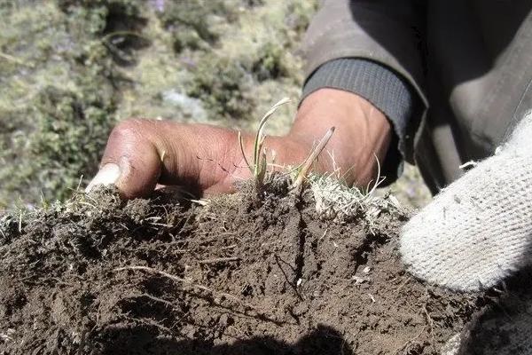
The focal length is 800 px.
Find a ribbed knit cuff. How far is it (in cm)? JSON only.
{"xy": [375, 93], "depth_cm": 48.6}
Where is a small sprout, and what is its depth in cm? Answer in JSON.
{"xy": [259, 147], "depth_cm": 35.7}
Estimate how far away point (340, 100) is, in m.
0.490
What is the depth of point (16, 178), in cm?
62.2
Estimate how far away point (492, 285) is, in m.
0.360
